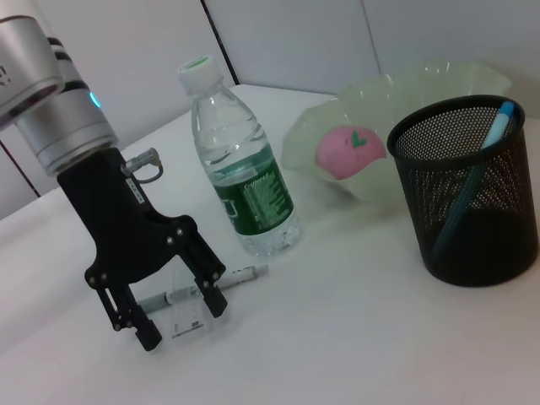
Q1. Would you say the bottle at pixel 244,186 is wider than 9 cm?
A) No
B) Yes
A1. A)

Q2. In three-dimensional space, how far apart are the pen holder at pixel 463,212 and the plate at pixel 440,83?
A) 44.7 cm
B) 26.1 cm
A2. B)

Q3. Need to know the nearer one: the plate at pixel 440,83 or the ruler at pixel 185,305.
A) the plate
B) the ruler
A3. B)

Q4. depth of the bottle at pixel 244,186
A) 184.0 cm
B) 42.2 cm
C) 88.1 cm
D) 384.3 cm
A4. B)

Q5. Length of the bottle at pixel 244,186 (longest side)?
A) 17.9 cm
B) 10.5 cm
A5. A)

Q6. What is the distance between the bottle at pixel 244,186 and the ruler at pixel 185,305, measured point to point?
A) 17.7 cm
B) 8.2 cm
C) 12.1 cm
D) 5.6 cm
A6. C)

